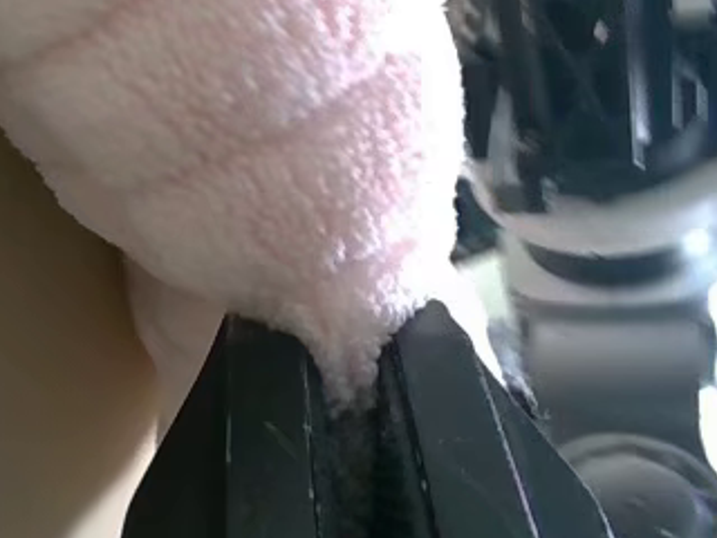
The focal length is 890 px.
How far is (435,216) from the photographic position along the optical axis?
78 mm

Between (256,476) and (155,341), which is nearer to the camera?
(256,476)

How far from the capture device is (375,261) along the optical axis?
0.073 meters

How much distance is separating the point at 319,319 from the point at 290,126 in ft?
0.052

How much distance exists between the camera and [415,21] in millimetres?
72

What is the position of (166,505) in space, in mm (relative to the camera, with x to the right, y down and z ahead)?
(-14, 18, 65)

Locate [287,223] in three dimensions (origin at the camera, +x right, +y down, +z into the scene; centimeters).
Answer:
(-0.6, -0.4, 7.0)

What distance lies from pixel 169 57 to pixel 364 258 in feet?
0.074

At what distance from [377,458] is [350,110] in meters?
0.029

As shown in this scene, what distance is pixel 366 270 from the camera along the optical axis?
0.240ft

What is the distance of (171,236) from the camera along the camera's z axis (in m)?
0.071

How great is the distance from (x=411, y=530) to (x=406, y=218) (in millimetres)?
25

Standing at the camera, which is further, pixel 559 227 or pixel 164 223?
pixel 559 227

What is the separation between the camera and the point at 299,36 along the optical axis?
6.5 centimetres

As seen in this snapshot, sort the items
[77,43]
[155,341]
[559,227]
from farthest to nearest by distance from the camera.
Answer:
1. [559,227]
2. [155,341]
3. [77,43]

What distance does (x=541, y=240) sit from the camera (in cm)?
20.4

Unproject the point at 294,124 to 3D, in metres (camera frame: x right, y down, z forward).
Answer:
(-0.005, -0.011, 0.067)

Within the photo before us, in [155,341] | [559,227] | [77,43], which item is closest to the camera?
[77,43]

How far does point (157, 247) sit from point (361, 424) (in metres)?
0.023

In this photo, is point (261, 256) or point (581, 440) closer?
point (261, 256)

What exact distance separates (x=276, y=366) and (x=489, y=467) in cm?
1.8

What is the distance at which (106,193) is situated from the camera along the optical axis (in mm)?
72

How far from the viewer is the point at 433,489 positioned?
67mm
